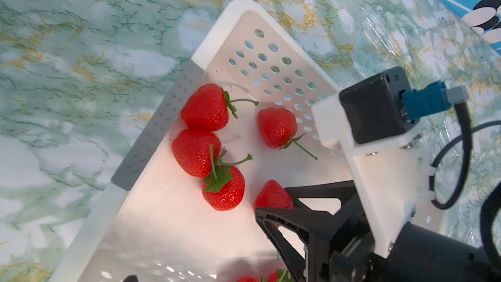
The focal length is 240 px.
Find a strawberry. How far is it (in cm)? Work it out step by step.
Pixel: (208, 105)
Edges: (203, 85), (227, 121)
Size in the image = √((227 − 203)² + (121 − 85)²) = 43 px
Actual size ≈ 3.7 cm
Depth = focal length × actual size / size in the image = 240 × 3.7 / 43 = 20.7 cm
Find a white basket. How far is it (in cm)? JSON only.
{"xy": [153, 233], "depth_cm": 20.9}
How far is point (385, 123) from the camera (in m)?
0.123
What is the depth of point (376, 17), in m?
0.365
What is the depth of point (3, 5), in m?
0.175
